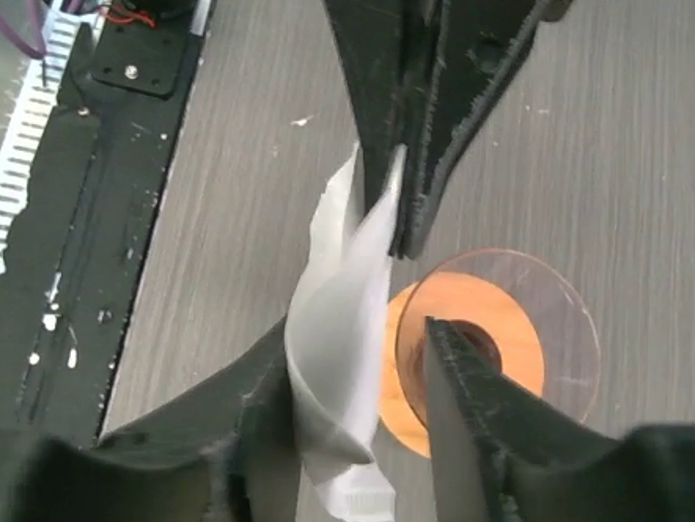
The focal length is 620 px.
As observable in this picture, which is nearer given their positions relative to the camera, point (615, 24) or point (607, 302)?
point (607, 302)

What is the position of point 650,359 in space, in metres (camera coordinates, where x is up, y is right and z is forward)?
(-0.094, 0.289, 0.573)

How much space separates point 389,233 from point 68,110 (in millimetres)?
455

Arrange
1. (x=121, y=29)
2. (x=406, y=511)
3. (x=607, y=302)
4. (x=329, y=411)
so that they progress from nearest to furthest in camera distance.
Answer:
(x=329, y=411) → (x=406, y=511) → (x=121, y=29) → (x=607, y=302)

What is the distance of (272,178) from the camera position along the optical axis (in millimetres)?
546

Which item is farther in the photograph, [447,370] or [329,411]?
[329,411]

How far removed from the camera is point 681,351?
0.581 meters

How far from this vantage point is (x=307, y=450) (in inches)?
5.37

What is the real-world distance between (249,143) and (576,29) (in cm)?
37.0

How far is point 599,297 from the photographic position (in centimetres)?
57.7

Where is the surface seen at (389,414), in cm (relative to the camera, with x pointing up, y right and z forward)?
(-9.4, 2.6, 37.7)

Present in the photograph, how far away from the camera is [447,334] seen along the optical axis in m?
0.128

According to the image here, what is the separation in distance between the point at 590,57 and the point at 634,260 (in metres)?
0.220

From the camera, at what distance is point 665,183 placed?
0.618m

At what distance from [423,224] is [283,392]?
9.6 centimetres

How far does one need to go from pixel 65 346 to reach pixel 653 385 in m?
0.518

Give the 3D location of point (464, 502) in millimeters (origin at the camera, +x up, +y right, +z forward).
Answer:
(-30, 14, 75)

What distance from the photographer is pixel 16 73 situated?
20.63 inches

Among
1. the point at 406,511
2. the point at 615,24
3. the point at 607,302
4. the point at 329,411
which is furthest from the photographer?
the point at 615,24

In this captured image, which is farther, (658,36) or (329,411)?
(658,36)

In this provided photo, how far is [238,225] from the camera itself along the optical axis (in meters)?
0.531

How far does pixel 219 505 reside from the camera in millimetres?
62

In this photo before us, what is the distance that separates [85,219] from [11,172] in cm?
6.9
